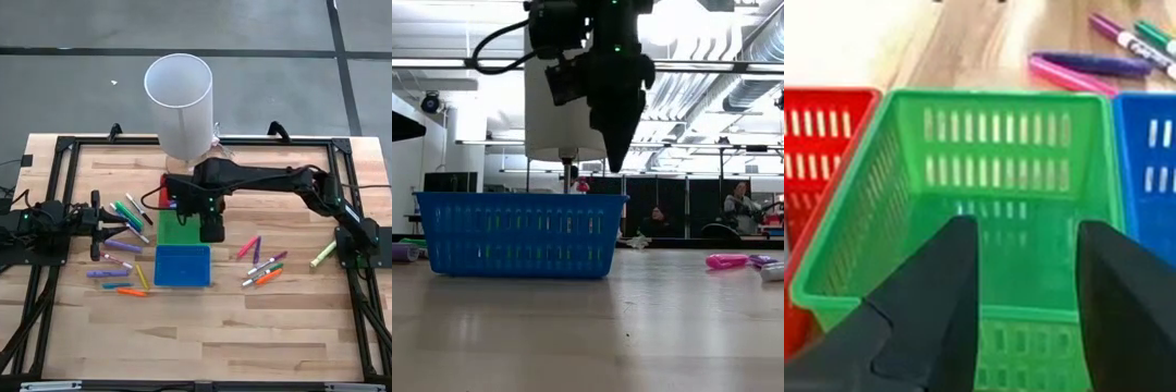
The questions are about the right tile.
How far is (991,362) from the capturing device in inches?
9.78

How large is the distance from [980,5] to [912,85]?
0.538 ft

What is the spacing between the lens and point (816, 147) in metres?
0.361

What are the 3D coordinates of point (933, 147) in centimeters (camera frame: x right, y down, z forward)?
(-2.5, -2.6, 35.3)

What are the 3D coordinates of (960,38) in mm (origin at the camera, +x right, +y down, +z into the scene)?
(-16, -130, 539)

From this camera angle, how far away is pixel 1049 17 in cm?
57.0

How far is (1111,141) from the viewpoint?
0.289 metres

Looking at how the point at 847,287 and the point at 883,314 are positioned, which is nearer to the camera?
the point at 883,314

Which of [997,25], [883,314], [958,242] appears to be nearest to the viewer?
[883,314]

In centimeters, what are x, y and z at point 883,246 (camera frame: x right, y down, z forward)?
(-4.5, 2.3, 31.4)

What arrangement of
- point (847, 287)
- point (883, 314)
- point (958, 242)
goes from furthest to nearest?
point (847, 287), point (958, 242), point (883, 314)

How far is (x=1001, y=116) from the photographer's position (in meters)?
0.341

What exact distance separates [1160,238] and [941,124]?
124mm

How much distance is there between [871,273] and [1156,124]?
0.157 meters

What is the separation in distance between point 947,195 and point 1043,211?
52 millimetres

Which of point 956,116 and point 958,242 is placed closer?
point 958,242

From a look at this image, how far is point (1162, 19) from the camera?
55.6cm

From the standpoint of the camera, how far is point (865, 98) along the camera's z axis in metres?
0.346

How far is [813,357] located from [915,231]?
11.07 inches

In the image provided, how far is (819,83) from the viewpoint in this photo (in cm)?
48.4

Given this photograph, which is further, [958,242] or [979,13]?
[979,13]

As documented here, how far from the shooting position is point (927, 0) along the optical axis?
2.012 feet

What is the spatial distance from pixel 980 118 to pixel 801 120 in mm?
97
